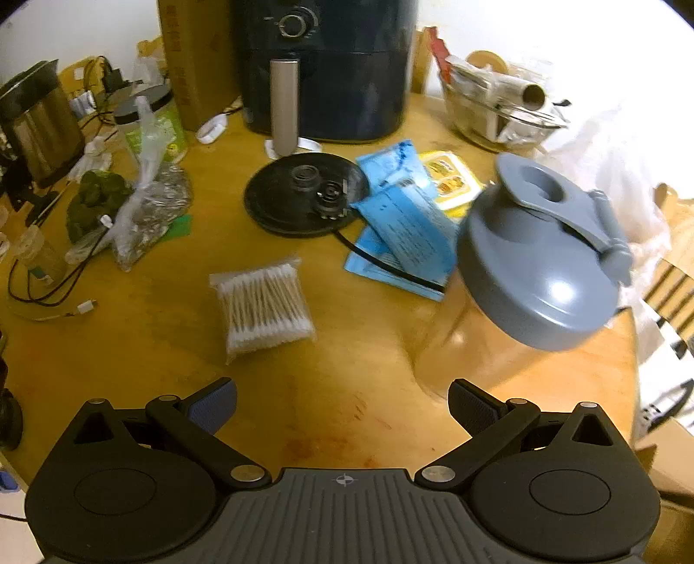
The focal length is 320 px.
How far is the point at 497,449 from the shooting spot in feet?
0.208

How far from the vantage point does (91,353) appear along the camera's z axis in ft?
0.894

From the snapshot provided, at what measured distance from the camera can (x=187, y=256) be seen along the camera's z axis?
335mm

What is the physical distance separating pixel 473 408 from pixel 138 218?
394 mm

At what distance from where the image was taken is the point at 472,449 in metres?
0.065

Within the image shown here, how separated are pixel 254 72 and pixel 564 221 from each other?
0.436m

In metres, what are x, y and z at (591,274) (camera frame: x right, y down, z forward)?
(0.105, -0.012, 0.108)

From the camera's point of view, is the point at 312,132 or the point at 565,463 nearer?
the point at 565,463

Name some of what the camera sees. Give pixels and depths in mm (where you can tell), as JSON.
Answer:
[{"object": "grey lid", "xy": [538, 269], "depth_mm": 113}, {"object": "dark air fryer", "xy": [325, 65], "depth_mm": 324}, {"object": "glass bowl", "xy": [499, 113]}]

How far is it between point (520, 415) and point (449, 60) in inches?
17.92

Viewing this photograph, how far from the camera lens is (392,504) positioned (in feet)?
0.156

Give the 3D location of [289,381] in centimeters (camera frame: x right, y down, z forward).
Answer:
(-4.6, 6.7, 27.0)

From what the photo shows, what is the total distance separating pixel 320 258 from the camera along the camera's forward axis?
334mm

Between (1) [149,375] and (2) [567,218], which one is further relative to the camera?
(1) [149,375]

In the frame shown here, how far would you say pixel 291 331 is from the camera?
10.65 inches

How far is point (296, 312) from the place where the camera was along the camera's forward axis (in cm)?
27.8

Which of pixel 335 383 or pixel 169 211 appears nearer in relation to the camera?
pixel 335 383

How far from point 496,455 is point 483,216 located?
4.07 inches
